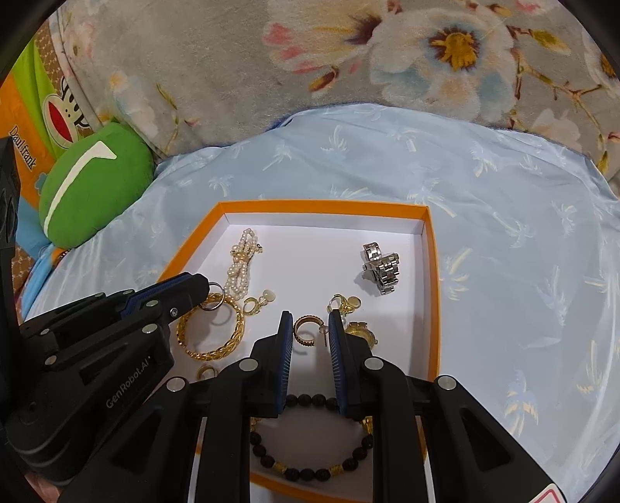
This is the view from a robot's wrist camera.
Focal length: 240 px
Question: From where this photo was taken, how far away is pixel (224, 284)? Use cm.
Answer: About 19.7 cm from the camera.

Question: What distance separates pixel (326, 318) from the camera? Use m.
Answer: It's about 0.161 m away.

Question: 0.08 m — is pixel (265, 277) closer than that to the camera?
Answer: Nope.

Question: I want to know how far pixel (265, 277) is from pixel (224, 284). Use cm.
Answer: Best guess: 3.7 cm.

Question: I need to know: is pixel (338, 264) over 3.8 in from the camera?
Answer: Yep.

